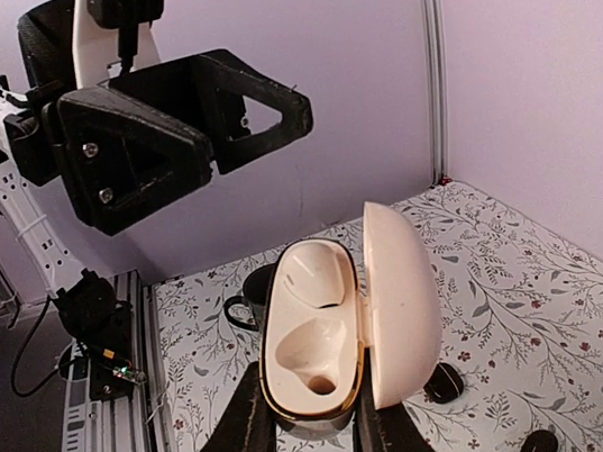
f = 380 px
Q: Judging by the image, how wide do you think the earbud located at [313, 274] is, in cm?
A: 1.3 centimeters
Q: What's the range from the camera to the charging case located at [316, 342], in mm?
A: 78 millimeters
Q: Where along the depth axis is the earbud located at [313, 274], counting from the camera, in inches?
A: 3.4 inches
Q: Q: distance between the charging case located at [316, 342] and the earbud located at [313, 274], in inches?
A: 0.6 inches
